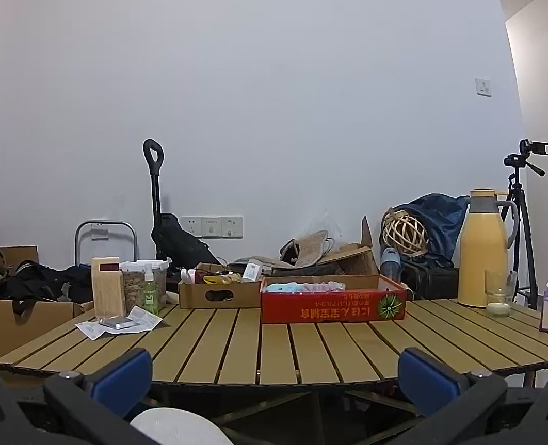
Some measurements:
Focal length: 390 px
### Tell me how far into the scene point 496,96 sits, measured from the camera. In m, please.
About 1.629 m.

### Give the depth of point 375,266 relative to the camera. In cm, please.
122.3 cm or so.

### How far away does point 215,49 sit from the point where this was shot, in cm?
160.0 cm from the camera.

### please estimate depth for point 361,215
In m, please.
1.607 m or so.

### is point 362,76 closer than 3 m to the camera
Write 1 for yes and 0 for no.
1

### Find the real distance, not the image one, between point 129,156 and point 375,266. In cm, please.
Best guess: 111.6 cm.

